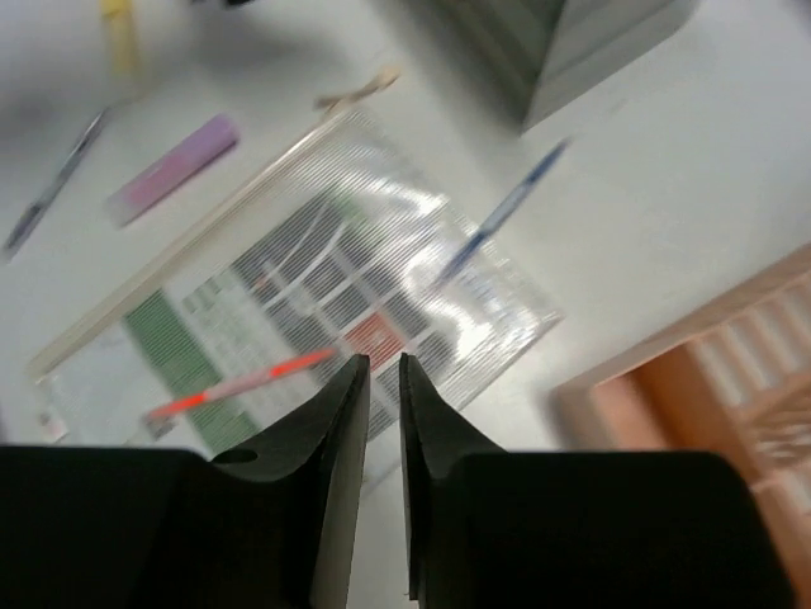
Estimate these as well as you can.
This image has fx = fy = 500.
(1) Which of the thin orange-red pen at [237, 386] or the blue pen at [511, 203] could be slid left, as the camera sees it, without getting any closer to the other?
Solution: the thin orange-red pen
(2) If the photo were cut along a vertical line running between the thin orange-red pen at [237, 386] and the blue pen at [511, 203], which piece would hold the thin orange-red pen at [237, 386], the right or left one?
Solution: left
